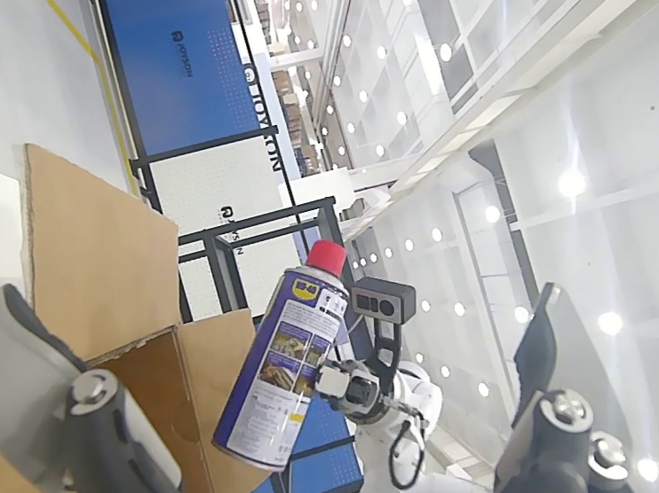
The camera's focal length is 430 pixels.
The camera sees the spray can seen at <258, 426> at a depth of 32.6cm.
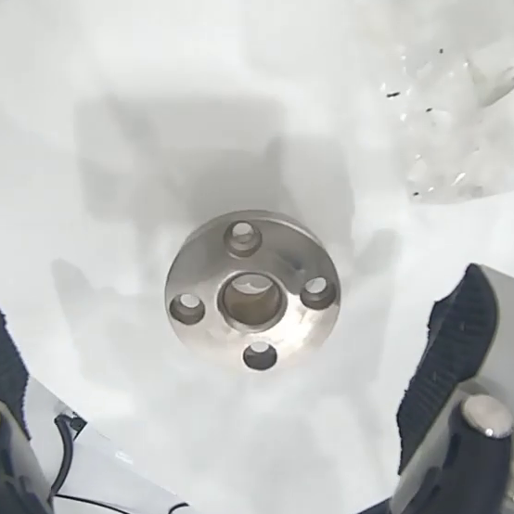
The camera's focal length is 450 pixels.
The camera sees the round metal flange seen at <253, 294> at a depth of 14.7cm.
